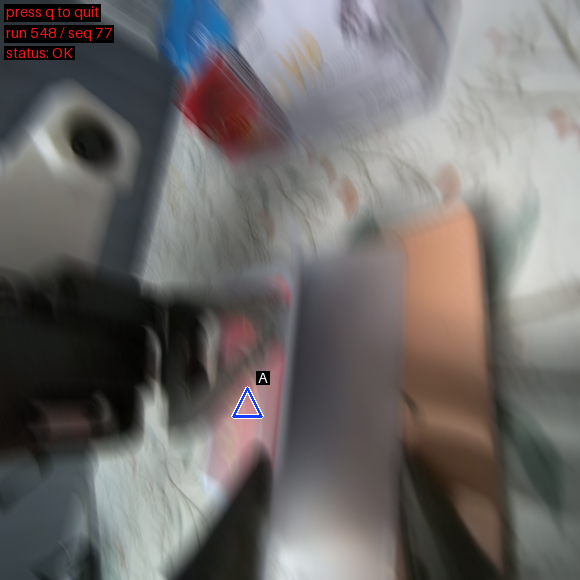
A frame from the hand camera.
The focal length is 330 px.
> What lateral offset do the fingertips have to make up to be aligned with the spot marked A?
38 mm left.
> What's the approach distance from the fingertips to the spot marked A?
46 mm.
